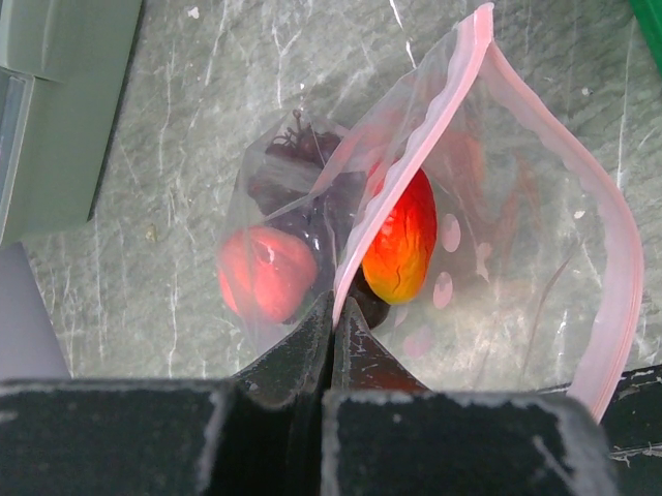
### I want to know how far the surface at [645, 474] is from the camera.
about 34.4 cm

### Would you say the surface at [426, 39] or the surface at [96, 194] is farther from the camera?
the surface at [96, 194]

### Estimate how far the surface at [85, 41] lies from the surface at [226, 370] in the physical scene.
about 33.7 cm

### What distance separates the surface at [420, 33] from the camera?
about 37.0 cm

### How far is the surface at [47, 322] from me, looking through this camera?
about 56.7 cm

